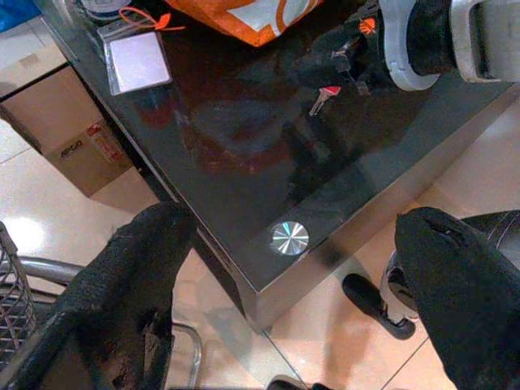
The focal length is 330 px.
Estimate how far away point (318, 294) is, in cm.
74.0
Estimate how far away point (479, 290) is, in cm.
6.6
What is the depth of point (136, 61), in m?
0.35
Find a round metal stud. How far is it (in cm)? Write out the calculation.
Position in the image: (289, 238)
Endpoints: (272, 236), (308, 241)
Size in pixels = √((308 - 272)² + (241 - 236)²) = 36 px
True size ≈ 3.0 cm
Depth = focal length × true size / size in pixels = 330 × 3.0 / 36 = 27.5 cm
